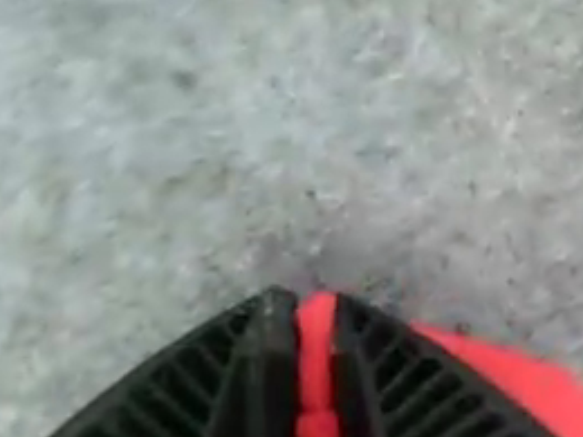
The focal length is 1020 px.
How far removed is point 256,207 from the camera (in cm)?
11.6

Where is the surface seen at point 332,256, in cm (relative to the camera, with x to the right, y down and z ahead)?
(0.5, 0.4, 11.9)

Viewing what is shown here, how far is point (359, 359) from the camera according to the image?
112 millimetres

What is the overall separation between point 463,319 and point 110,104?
49 millimetres

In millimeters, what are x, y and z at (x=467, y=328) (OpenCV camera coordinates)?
(21, 13, 124)

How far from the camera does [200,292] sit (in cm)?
11.9

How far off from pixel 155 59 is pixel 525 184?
45 millimetres

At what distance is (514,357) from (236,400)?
0.105ft

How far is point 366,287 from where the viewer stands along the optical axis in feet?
0.40

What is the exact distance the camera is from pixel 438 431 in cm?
10.2

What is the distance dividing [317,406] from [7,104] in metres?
0.05

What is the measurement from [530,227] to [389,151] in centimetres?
2.0

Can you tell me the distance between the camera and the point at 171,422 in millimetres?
106

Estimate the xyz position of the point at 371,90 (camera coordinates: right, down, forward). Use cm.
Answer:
(0.9, -1.4, 11.3)

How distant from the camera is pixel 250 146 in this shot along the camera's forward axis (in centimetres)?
11.4

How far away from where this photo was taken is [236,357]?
0.11 m

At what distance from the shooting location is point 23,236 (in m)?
0.12
